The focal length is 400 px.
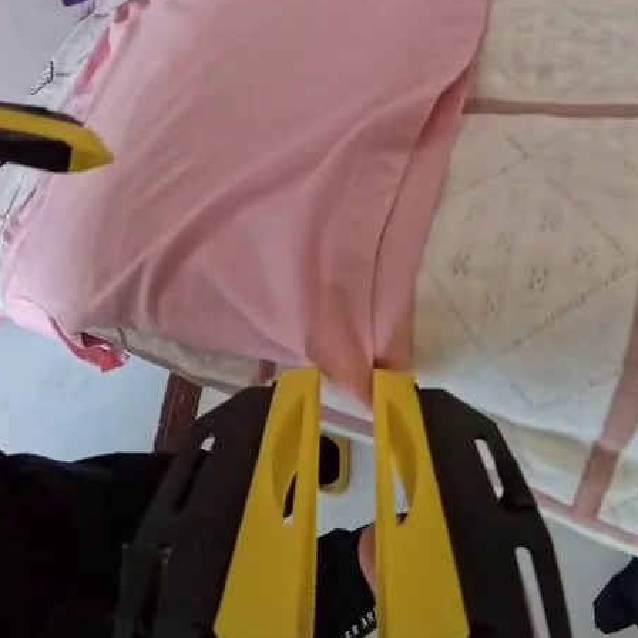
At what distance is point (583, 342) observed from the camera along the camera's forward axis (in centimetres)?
11.1

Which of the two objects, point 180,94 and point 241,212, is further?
point 180,94

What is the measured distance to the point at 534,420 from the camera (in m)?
0.13

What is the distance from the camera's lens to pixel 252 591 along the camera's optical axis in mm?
57

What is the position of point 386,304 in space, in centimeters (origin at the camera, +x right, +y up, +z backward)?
(2.5, 0.6, -15.1)

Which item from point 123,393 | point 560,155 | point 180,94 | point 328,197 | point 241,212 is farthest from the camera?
point 123,393

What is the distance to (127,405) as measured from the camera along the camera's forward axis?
3.761 ft

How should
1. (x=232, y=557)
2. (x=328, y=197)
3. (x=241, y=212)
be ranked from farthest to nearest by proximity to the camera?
(x=241, y=212) → (x=328, y=197) → (x=232, y=557)

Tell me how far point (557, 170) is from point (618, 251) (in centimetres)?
4.0

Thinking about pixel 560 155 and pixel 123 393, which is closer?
pixel 560 155

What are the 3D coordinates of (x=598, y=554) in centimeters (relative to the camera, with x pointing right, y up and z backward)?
(59.4, -45.7, -59.7)

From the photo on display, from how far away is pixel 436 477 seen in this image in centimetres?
7.8

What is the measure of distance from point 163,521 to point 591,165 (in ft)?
0.55

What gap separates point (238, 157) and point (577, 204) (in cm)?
17.7

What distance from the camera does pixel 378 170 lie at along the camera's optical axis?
0.17m

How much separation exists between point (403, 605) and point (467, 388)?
0.10 meters

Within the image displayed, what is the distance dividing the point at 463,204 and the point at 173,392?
49.26 inches

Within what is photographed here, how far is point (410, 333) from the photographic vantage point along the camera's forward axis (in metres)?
0.15

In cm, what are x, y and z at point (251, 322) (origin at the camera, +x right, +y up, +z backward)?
(-3.3, -0.1, -19.3)

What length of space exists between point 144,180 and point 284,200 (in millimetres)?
162

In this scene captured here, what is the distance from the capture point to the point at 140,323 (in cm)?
27.2

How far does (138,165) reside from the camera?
304 millimetres

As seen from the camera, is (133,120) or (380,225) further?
(133,120)
